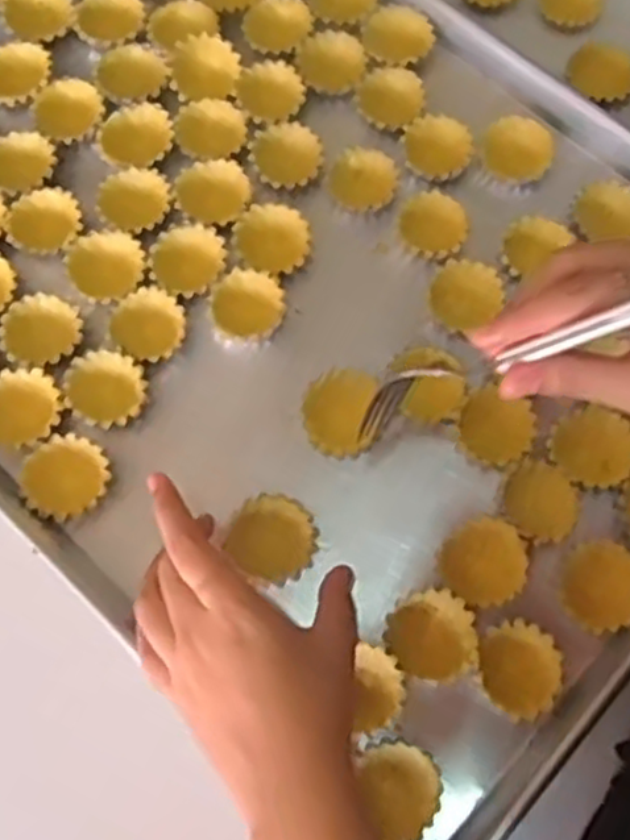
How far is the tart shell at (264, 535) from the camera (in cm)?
47.1
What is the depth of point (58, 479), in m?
0.472
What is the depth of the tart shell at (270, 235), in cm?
53.0
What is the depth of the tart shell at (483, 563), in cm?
46.6
